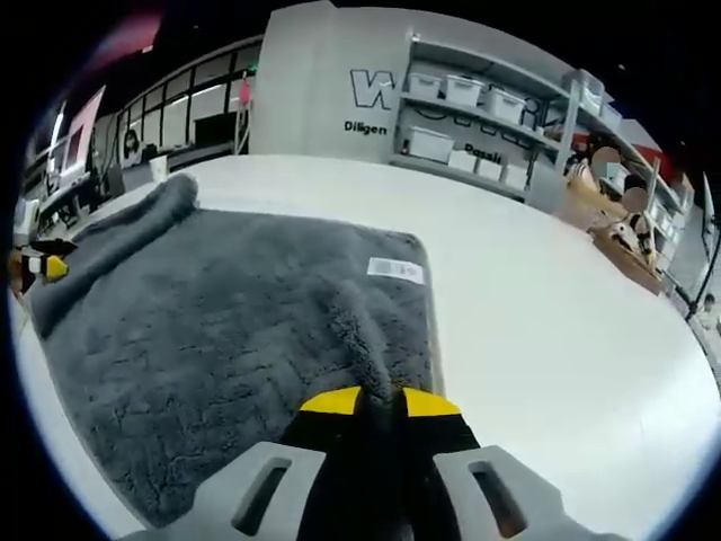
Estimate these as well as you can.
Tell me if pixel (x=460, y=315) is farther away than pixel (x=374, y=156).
No.
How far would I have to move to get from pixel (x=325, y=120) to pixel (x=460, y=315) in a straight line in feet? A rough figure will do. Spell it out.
Nine feet.
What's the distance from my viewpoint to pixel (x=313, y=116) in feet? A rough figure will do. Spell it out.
Seven feet.
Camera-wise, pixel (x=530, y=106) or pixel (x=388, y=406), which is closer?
Pixel (x=388, y=406).
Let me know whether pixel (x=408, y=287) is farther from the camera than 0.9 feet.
No.
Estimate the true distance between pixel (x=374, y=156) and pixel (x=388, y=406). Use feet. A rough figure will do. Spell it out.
Nine feet.
